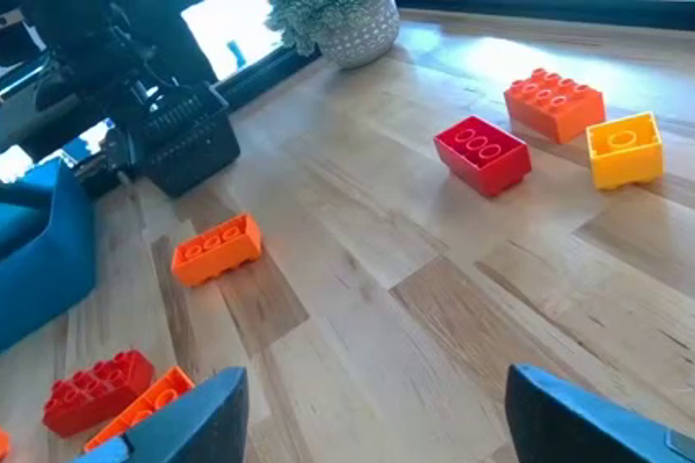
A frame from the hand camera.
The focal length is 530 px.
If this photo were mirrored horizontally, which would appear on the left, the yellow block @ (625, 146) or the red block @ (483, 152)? the yellow block
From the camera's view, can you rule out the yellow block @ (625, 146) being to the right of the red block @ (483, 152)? no
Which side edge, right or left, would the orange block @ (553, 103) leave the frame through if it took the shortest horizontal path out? right
